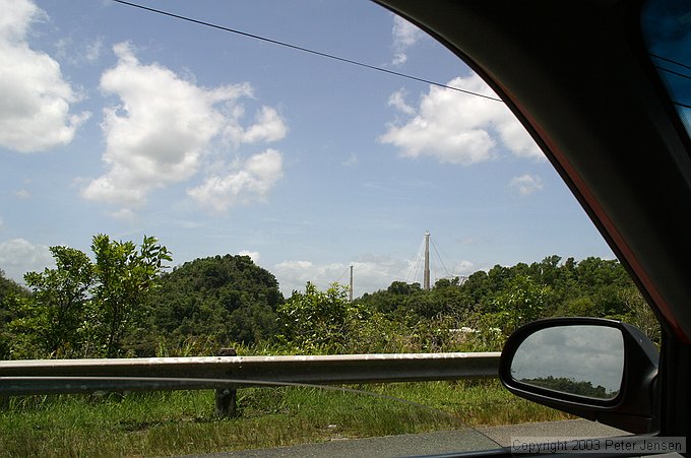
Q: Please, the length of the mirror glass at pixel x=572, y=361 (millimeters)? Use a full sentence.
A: The true length of the mirror glass at pixel x=572, y=361, not its pixel size, is 167mm.
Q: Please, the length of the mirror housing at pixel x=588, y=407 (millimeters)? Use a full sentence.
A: The true length of the mirror housing at pixel x=588, y=407, not its pixel size, is 223mm.
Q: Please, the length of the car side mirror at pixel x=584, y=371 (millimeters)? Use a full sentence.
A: The true length of the car side mirror at pixel x=584, y=371, not its pixel size, is 228mm.
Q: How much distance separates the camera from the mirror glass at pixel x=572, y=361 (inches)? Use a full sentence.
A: The camera sees the mirror glass at pixel x=572, y=361 at a depth of 57.4in.
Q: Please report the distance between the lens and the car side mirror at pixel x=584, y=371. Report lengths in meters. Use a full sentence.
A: The distance between the lens and the car side mirror at pixel x=584, y=371 is 1.430m.
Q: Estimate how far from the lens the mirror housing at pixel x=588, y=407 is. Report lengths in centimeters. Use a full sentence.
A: From the viewpoint of this photo, the mirror housing at pixel x=588, y=407 is 135.5cm away.
